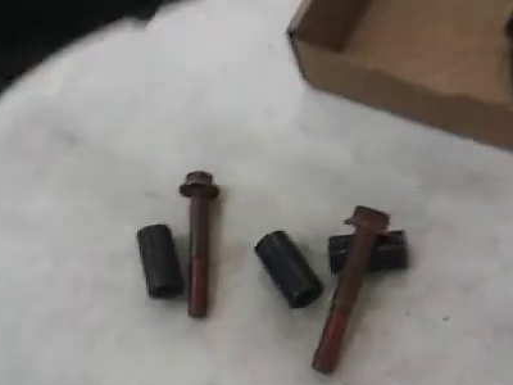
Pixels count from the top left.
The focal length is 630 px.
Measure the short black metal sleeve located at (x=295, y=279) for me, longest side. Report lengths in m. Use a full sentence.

A ruler laid along the short black metal sleeve located at (x=295, y=279) would read about 0.036m.

